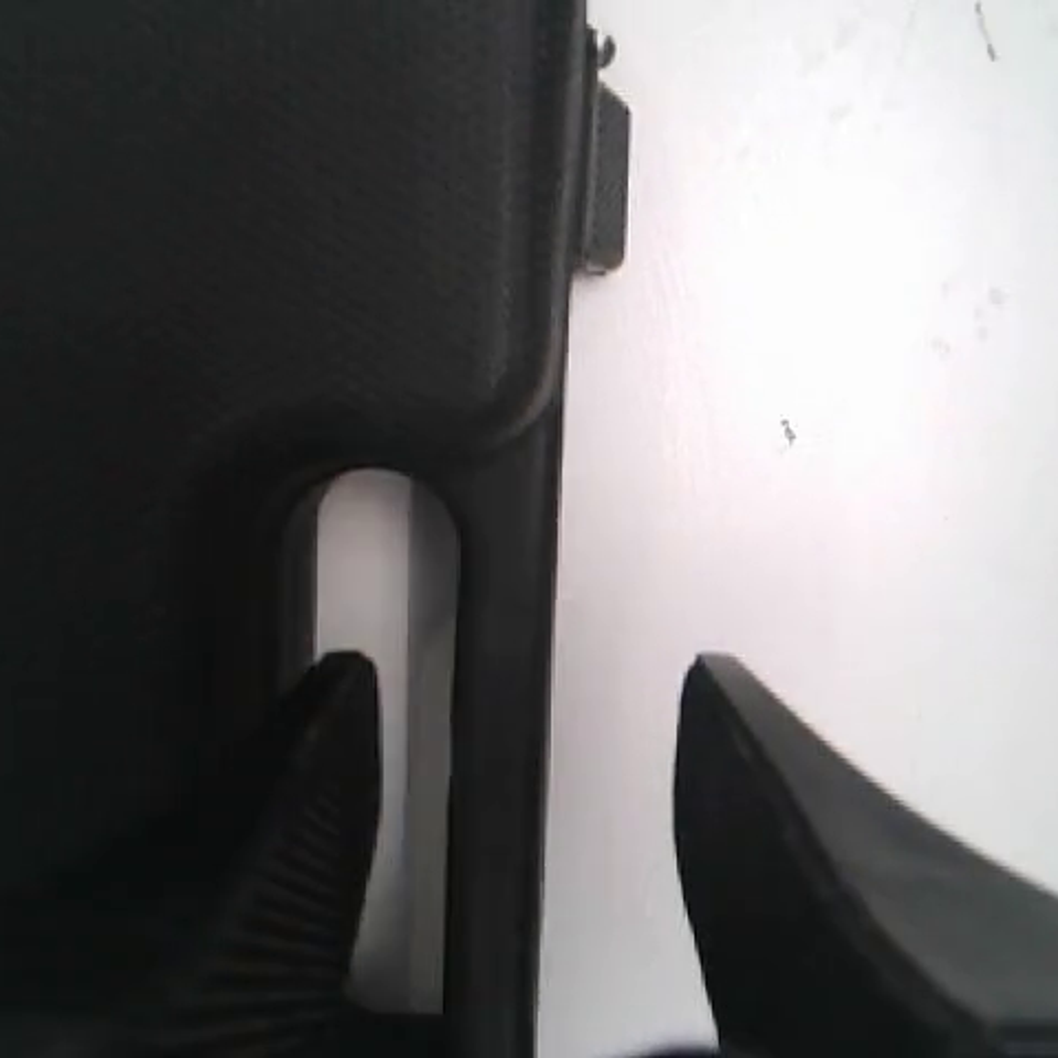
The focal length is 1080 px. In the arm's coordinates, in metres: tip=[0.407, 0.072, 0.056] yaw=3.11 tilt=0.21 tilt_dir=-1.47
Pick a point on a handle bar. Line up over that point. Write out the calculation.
Handle bar: at (508, 552)
Spot straight below the gripper: (527, 688)
Error right in the picture ≈ -0.004 m
Error up in the picture ≈ 0.020 m
Picture right, in the arm's axes = (cos(yaw), sin(yaw)) = (cos(3.11), sin(3.11)) = (-1.000, 0.032)
Picture up, in the arm's axes = (-sin(yaw), cos(yaw)) = (-0.032, -1.000)
Move = error right × picture right + error up × picture up = -0.004 × (-1.000, 0.032) + 0.020 × (-0.032, -1.000) = (0.003, -0.020) m
New position = tip + move = (0.407, 0.072) + (0.003, -0.020) = (0.410, 0.052) m
Length of the move = √(0.003² + (-0.020)²) = 0.02022 m
Lined up before moving (within 0.02 m)? 0.02022 ≥ 0.02, so no
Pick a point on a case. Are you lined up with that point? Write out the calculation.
Case: at (142, 265)
Spot straight below the gripper: (527, 688)
Error right in the picture ≈ -0.049 m
Error up in the picture ≈ 0.056 m
Picture right, in the arm's axes = (cos(yaw), sin(yaw)) = (cos(3.11), sin(3.11)) = (-1.000, 0.032)
Picture up, in the arm's axes = (-sin(yaw), cos(yaw)) = (-0.032, -1.000)
Move = error right × picture right + error up × picture up = -0.049 × (-1.000, 0.032) + 0.056 × (-0.032, -1.000) = (0.047, -0.058) m
New position = tip + move = (0.407, 0.072) + (0.047, -0.058) = (0.454, 0.014) m
Length of the move = √(0.047² + (-0.058)²) = 0.075 m
Lined up (within 0.02 m)? 0.075 ≥ 0.02, so no
